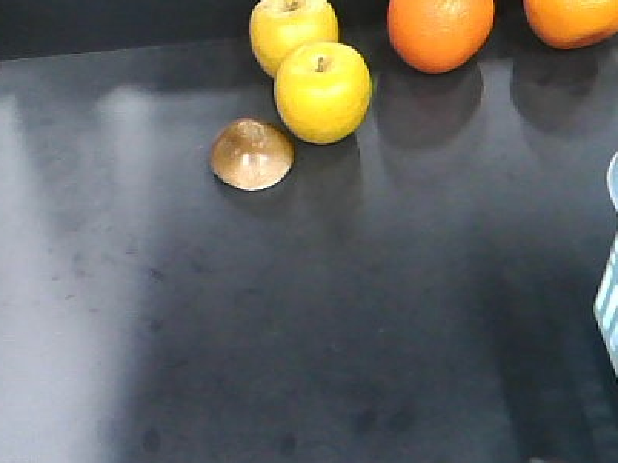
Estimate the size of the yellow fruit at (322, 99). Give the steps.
Physical size ≈ 8.0 cm
Opposite edges: (322, 42), (322, 143)
Size in pixels = 143 − 42 = 101 px
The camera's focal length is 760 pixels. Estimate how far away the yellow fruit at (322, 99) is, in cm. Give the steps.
Depth = focal length × physical size / size in pixels = 760 × 8.0 / 101 = 60.2 cm
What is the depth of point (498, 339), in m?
0.529
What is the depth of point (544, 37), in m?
0.678
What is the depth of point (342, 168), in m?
0.636
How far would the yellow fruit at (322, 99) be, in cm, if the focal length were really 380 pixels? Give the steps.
Depth = focal length × physical size / size in pixels = 380 × 8.0 / 101 = 30.1 cm
